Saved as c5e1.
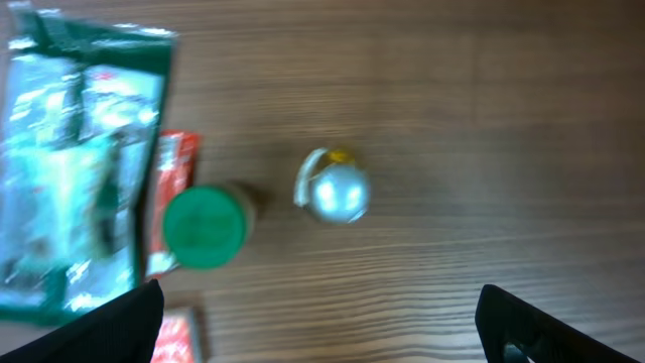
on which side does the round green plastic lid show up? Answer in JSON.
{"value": "left"}
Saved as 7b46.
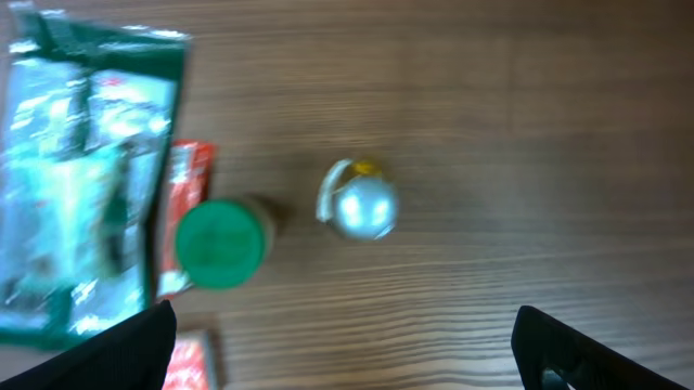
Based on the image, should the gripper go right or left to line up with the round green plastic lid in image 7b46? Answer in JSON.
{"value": "left"}
